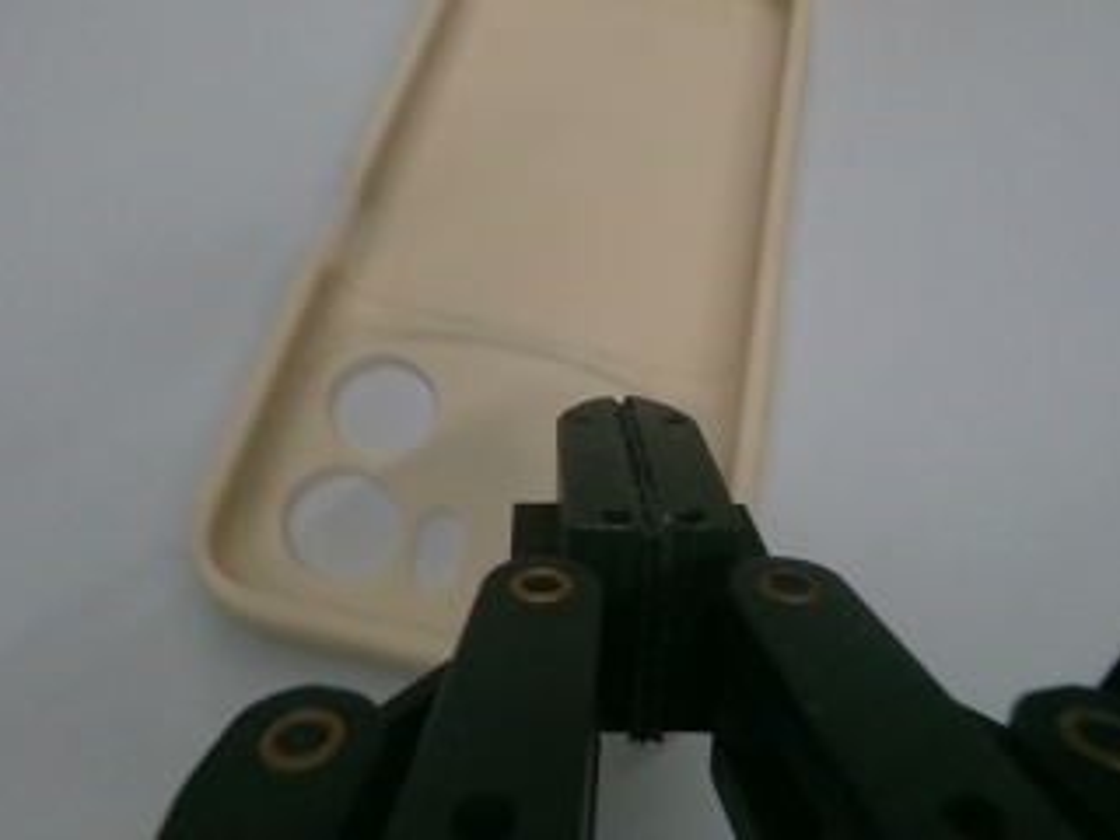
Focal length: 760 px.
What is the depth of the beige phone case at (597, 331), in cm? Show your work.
True span ≈ 8.9 cm
Opposite edges: (292, 299), (772, 350)
Apparent span = √((772 − 292)² + (350 − 299)²) = 483 px
Depth = focal length × true span ÷ apparent span = 760 × 8.9 ÷ 483 = 14.0 cm
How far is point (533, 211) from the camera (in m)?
0.15
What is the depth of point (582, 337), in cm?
14.0
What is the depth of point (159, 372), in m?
0.13
